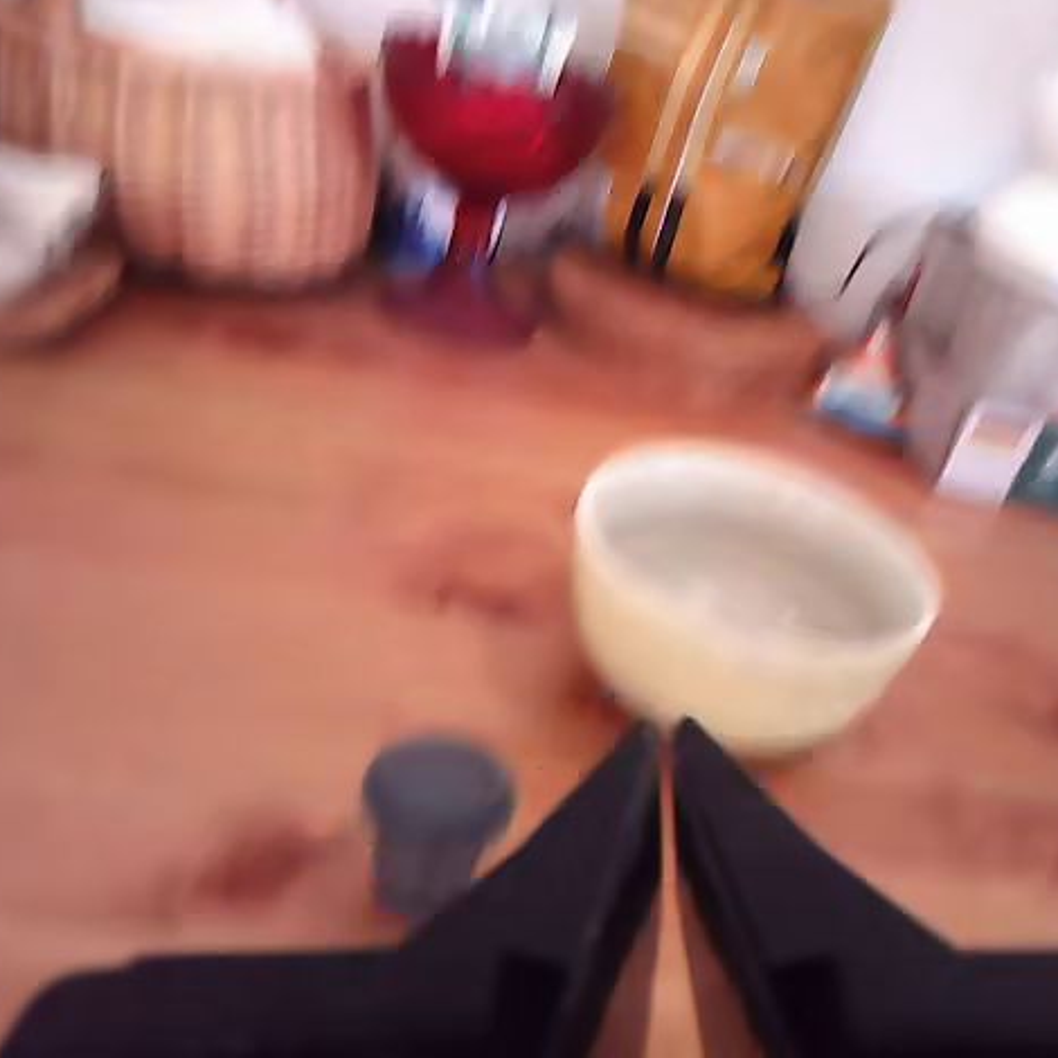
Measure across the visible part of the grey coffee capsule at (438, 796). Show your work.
True size ≈ 4.4 cm
Edges: (374, 889), (474, 745)
Apparent size = √((474 - 374)² + (889 - 745)²) = 175 px
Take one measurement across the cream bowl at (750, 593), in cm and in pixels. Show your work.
True size ≈ 10.8 cm
Edges: (575, 526), (901, 669)
Apparent size = √((901 - 575)² + (669 - 526)²) = 356 px
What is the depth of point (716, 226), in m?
0.613
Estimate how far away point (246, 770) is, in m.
0.280
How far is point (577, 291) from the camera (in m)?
0.614
